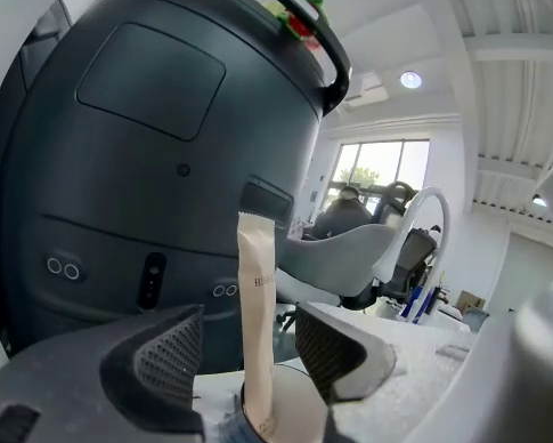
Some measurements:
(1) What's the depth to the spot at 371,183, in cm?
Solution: Depth: 528.7 cm.
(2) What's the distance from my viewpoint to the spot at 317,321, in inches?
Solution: I'd estimate 2.9 in.
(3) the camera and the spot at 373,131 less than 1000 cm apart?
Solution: yes
